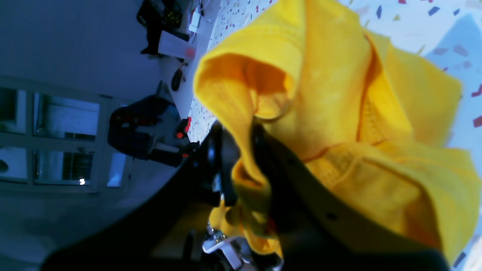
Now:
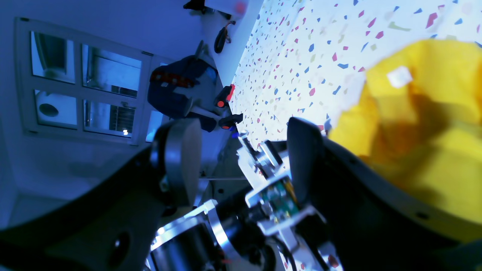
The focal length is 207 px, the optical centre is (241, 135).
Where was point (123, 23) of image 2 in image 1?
[78, 70]
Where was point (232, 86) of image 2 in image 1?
[188, 118]
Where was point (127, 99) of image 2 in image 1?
[84, 144]
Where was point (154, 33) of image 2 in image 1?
[112, 77]
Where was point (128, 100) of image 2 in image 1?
[86, 145]
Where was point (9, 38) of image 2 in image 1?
out of view
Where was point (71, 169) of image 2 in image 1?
[17, 231]
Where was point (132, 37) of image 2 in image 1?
[89, 82]
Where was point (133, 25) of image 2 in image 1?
[89, 71]
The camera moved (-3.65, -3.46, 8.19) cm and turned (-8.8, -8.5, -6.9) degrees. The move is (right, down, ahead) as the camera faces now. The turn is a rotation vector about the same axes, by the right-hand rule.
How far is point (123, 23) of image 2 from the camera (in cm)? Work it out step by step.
In image 1: (78, 70)
Lens distortion: small
Without the rotation = (78, 70) rotated by (8.8, 8.5, 6.9) degrees = (124, 24)
Disparity in x = 124 - 123 = 1 px, too small to triangulate
Depth ≈ 216.3 cm
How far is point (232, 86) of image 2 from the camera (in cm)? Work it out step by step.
In image 1: (188, 118)
Lens distortion: small
Without the rotation = (188, 118) rotated by (8.8, 8.5, 6.9) degrees = (223, 82)
Disparity in x = 223 - 232 = -9 px, too small to triangulate
Depth ≈ 74.0 cm
